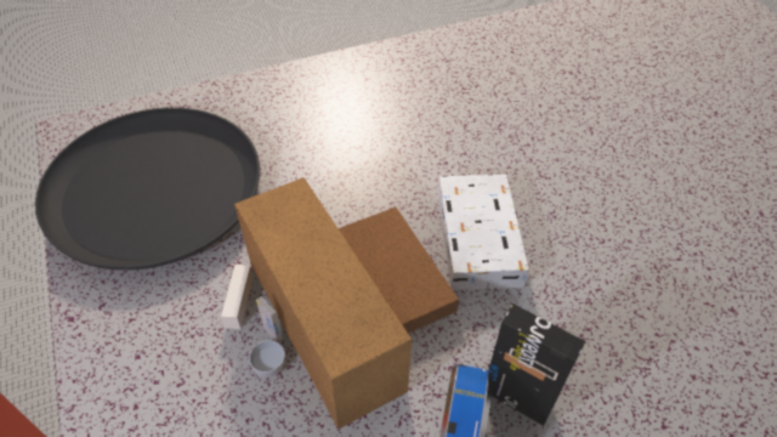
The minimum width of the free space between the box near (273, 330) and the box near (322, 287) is 0.6 cm.
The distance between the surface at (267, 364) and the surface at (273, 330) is 3.4 cm.
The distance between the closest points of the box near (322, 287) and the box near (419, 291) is 0.4 cm.
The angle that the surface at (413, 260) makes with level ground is 0°.
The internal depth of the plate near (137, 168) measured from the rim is 1.9 cm.
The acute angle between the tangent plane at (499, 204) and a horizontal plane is 0°.
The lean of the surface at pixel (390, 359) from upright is 0°.
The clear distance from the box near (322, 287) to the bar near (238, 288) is 0.4 cm.
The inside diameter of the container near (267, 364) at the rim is 3.2 cm.
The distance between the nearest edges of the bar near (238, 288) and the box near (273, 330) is 2.4 cm.
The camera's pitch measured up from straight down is 40°.
